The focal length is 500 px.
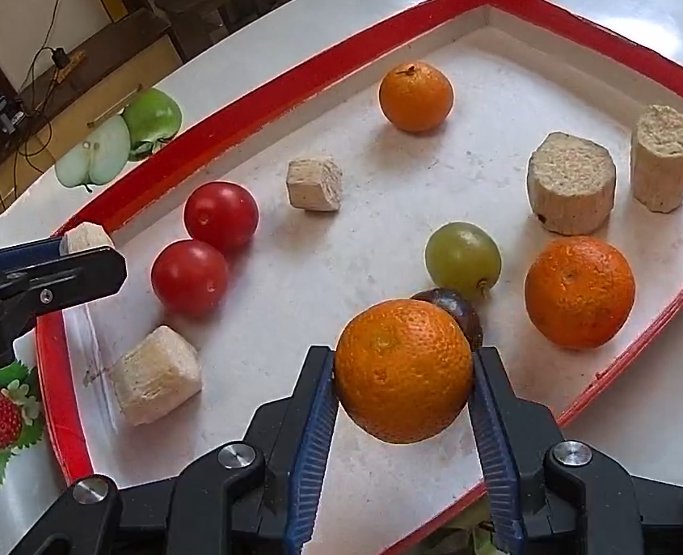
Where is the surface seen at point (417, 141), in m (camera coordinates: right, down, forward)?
(0.035, -0.064, 0.227)

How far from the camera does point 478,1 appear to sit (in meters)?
0.256

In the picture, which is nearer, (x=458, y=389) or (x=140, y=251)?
(x=458, y=389)

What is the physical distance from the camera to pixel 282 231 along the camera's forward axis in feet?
0.718

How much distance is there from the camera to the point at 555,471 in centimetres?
7.2

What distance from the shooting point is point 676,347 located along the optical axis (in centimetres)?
14.3

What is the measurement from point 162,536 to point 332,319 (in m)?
0.124

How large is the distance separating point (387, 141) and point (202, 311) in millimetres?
117

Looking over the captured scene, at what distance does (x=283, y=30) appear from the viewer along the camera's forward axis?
0.302 metres

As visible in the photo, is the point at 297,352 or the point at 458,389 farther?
the point at 297,352

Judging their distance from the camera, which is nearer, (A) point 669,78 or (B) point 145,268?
(A) point 669,78

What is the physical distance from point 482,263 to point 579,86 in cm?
13.2

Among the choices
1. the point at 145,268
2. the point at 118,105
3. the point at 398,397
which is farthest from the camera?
the point at 118,105

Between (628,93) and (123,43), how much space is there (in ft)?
5.920

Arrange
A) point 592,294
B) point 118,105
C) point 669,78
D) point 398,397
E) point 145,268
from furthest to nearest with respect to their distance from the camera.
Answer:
point 118,105 → point 145,268 → point 669,78 → point 592,294 → point 398,397

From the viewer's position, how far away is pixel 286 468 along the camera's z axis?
0.264ft

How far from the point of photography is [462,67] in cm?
25.0

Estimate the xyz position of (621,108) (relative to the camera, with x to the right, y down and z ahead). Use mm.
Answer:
(135, -81, 204)

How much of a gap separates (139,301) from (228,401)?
2.92 inches

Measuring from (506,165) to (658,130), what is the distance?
0.070 metres

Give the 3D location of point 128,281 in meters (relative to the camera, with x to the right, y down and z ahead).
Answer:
(-0.105, 0.003, 0.230)

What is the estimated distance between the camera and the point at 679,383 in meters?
0.136

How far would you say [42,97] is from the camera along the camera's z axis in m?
1.487
